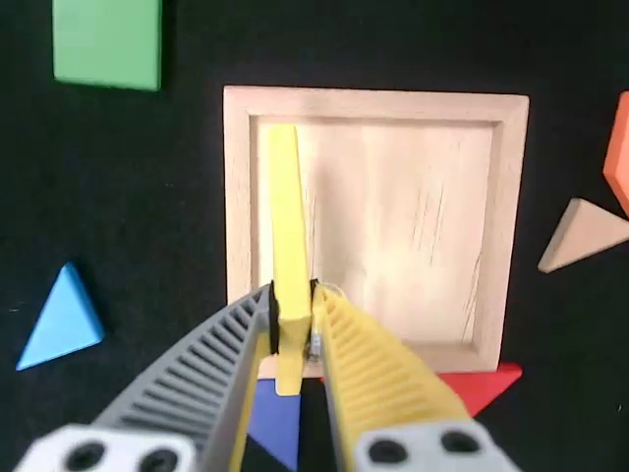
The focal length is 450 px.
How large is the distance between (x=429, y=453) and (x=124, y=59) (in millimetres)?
155

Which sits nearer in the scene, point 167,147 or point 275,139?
point 275,139

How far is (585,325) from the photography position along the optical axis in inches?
8.06

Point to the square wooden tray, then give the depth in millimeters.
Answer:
(375, 96), 172 millimeters

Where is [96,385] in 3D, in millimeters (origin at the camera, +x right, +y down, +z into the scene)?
(-87, 65, 188)

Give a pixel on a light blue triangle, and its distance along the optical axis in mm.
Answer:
(62, 320), 174 mm

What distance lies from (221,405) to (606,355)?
0.664 feet

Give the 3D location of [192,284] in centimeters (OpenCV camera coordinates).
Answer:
(-4.6, 2.2, 18.3)

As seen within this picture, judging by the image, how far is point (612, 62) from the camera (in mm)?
181

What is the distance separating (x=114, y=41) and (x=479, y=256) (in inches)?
6.52

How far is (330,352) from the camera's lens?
10.4cm

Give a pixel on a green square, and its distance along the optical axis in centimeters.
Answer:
(106, 43), 15.8 centimeters

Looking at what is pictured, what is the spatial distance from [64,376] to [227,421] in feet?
0.440

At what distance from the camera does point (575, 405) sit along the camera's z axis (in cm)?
21.4

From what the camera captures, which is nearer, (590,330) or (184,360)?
(184,360)

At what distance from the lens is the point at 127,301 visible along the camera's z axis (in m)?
0.182

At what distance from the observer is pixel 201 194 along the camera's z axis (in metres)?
0.176

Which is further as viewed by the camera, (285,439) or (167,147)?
(285,439)

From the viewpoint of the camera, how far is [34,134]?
0.167m

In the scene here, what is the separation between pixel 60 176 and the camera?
6.71 inches
